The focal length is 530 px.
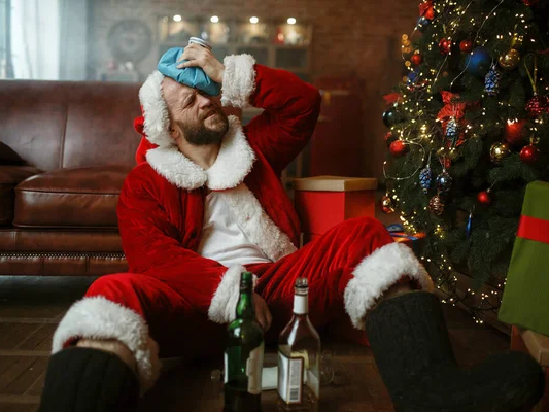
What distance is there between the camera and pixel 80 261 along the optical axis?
2.08m

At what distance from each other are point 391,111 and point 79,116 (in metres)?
1.52

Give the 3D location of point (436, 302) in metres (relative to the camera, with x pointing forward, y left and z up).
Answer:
(1.21, -0.37, -0.22)

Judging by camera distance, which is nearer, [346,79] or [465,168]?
[465,168]

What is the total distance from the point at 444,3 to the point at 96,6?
18.1 feet

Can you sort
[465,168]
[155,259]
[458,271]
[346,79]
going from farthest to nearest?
[346,79]
[458,271]
[465,168]
[155,259]

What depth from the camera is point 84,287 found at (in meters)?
2.46

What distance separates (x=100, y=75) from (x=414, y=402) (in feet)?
19.7

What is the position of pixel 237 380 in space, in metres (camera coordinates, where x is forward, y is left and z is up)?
(1.16, 0.08, -0.38)

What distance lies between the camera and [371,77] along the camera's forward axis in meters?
6.58

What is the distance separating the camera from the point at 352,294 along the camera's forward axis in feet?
4.42

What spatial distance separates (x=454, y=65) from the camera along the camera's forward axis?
1.97m

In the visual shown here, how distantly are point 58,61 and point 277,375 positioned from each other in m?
5.31

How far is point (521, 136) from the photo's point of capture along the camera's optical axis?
1.58 meters

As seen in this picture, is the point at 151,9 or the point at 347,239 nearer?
the point at 347,239

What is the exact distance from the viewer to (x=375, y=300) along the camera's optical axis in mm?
1287

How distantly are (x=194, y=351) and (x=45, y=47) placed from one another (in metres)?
4.75

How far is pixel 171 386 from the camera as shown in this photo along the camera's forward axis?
144 centimetres

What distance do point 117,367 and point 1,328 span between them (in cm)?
109

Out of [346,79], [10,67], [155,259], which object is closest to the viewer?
[155,259]

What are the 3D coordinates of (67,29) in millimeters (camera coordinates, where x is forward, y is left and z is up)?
(5976, 2312, 1974)

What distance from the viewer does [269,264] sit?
1.60m

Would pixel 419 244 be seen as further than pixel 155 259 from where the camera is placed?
Yes
